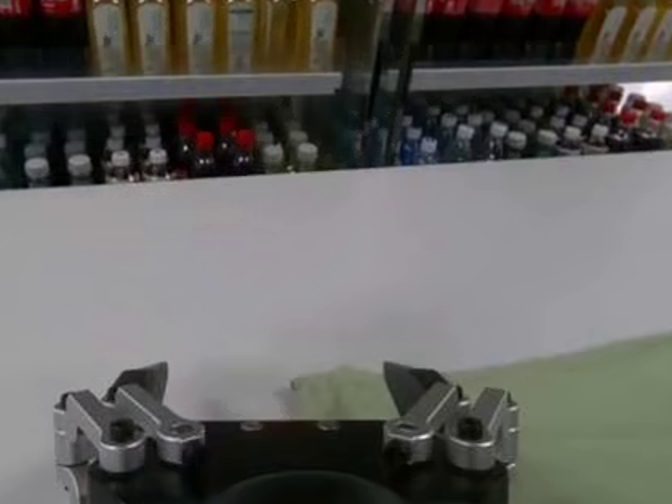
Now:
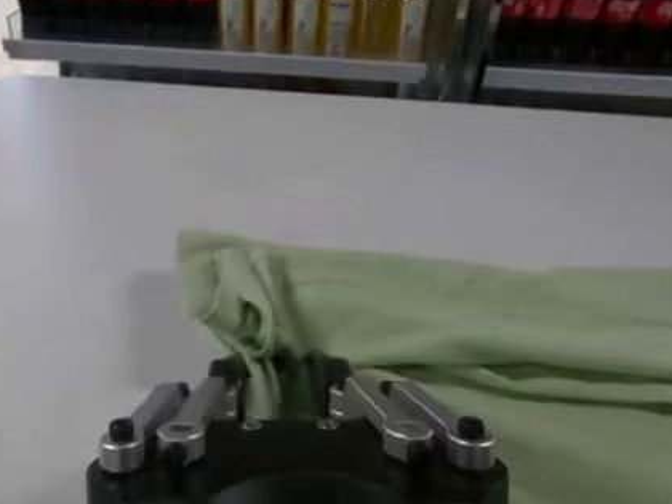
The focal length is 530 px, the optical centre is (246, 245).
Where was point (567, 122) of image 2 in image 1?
[609, 177]
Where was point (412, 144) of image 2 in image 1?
[501, 264]
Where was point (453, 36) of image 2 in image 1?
[374, 37]
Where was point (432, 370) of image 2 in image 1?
out of view
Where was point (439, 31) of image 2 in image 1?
[353, 34]
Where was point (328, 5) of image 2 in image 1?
[227, 12]
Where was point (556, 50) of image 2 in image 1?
[464, 46]
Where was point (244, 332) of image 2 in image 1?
out of view
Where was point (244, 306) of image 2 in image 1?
out of view
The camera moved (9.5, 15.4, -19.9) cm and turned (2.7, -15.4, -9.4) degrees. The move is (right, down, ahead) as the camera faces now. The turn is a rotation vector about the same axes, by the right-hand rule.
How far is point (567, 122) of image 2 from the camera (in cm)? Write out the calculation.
Same point in image 1: (609, 177)
Lens distortion: small
Without the rotation = (609, 177) rotated by (-2.7, 15.4, 9.4) degrees = (878, 277)
Shift in x = 878 - 567 = 311 px
Pixels from centre = 878 - 246 = 632 px
Depth = (focal length · move right - pixels from centre · move ahead) / shift = (530 · 9.5 - 632 · (-19.9)) / 311 = (5035 - (-12576.8)) / 311 = 17611.8 / 311 = 56.6 cm
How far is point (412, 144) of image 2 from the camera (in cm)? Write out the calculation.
Same point in image 1: (501, 264)
Lens distortion: small
Without the rotation = (501, 264) rotated by (-2.7, 15.4, 9.4) degrees = (699, 358)
Shift in x = 699 - 412 = 287 px
Pixels from centre = 699 - 246 = 453 px
Depth = (focal length · move right - pixels from centre · move ahead) / shift = (530 · 9.5 - 453 · (-19.9)) / 287 = (5035 - (-9014.7)) / 287 = 14049.7 / 287 = 49.0 cm
